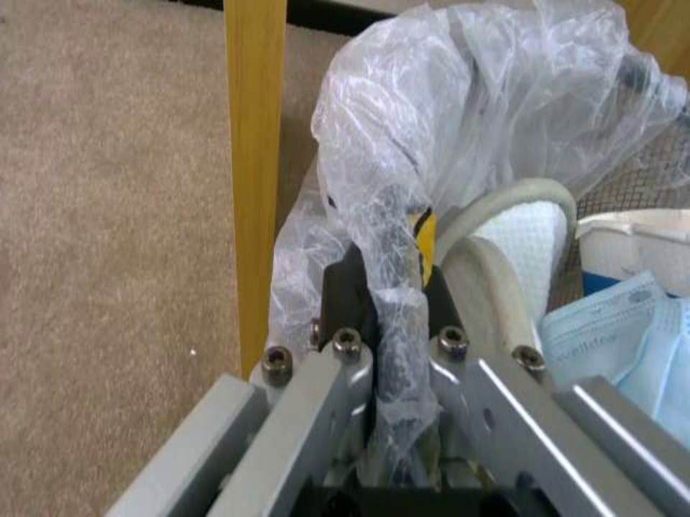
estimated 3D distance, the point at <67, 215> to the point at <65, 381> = 158 millimeters
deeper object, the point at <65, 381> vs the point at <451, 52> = The point at <65, 381>
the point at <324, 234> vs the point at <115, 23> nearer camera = The point at <324, 234>
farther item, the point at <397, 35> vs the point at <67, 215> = The point at <67, 215>
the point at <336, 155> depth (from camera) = 132 millimeters
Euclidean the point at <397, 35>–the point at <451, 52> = 23 millimeters
